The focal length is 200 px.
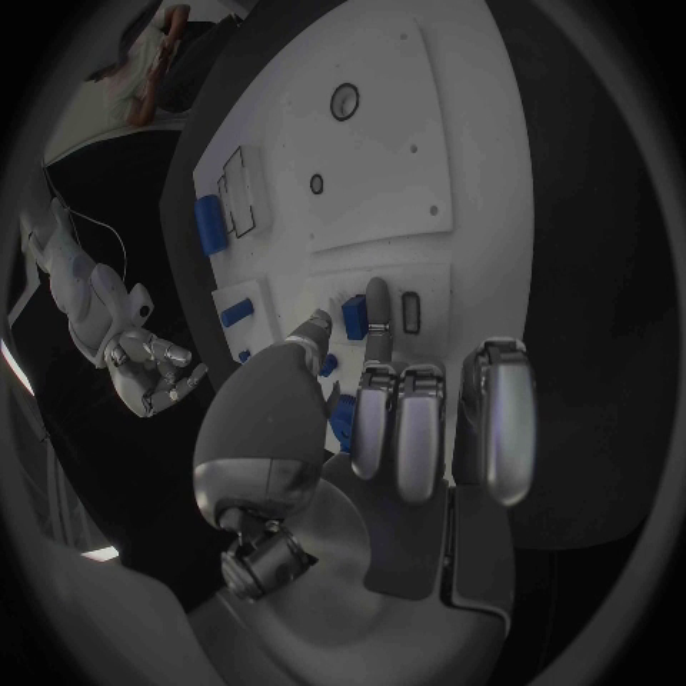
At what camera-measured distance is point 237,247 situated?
212mm

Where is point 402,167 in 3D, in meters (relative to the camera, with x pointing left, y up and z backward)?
(-0.032, 0.081, -0.091)

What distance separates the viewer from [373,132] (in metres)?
0.089

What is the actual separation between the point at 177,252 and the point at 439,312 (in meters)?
0.583

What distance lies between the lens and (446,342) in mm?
118

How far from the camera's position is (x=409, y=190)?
3.73 inches

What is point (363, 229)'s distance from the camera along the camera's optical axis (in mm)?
119

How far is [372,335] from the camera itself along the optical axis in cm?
12.6

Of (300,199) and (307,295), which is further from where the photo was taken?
(307,295)

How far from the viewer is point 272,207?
161 mm

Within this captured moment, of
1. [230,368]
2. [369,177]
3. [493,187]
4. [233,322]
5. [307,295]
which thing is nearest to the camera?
[493,187]

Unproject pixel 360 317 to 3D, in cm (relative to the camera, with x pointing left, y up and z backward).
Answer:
(-1.0, 1.5, -13.0)

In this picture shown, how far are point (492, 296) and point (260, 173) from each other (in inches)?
8.15

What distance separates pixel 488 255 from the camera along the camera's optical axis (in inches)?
3.60

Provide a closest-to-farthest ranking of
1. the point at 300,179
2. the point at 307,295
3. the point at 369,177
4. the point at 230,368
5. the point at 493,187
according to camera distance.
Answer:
the point at 493,187 → the point at 369,177 → the point at 300,179 → the point at 307,295 → the point at 230,368

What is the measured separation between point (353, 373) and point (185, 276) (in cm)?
49.5

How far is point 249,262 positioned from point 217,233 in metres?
0.056

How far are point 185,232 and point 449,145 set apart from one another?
0.476 meters

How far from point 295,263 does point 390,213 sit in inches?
3.94

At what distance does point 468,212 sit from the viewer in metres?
0.089

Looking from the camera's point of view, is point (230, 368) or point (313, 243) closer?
point (313, 243)

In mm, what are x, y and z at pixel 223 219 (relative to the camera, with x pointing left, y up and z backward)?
(159, 131, -203)

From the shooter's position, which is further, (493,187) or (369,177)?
(369,177)
